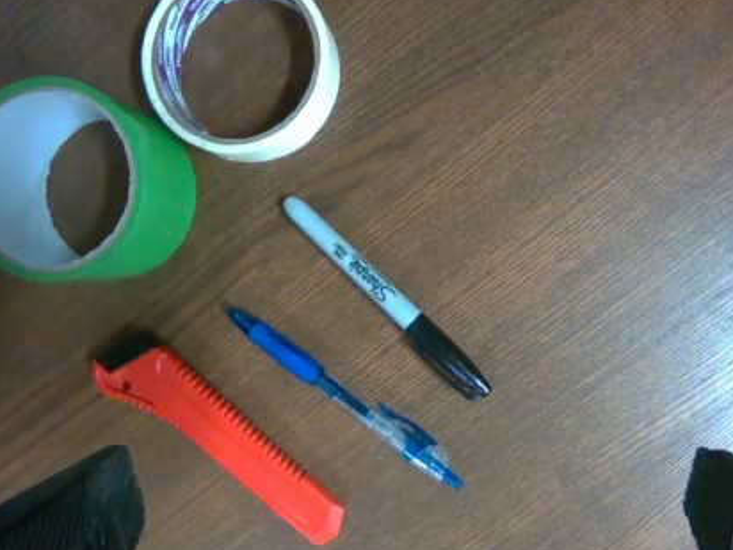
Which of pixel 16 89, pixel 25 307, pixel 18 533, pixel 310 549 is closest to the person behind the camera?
pixel 18 533

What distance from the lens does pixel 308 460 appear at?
0.298 metres

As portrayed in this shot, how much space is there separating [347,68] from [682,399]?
9.10 inches

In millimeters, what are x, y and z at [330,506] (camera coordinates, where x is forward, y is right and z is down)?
(290, -17, 115)

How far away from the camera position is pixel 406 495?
0.954 feet

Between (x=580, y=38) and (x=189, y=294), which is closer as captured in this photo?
(x=580, y=38)

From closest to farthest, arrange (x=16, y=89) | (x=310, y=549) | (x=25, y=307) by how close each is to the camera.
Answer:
(x=16, y=89) < (x=310, y=549) < (x=25, y=307)

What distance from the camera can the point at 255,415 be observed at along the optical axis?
30.2 centimetres

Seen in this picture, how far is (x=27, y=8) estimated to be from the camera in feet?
1.040

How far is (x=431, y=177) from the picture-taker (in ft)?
0.930

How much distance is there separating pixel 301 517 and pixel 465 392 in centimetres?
10.3

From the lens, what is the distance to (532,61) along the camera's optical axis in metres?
0.274

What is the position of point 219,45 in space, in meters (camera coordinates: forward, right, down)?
(0.300, -0.074, -0.117)

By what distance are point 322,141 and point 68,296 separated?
0.158 meters

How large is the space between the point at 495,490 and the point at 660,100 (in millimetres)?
207

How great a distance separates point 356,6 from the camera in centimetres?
28.7

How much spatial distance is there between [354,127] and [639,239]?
0.150m

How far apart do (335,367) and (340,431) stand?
0.033 meters

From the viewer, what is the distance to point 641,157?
0.874ft

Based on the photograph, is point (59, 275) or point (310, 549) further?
point (310, 549)

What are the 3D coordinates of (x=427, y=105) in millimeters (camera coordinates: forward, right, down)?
(283, 31, -84)

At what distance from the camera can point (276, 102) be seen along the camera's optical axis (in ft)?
0.969

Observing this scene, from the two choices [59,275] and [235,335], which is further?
[235,335]
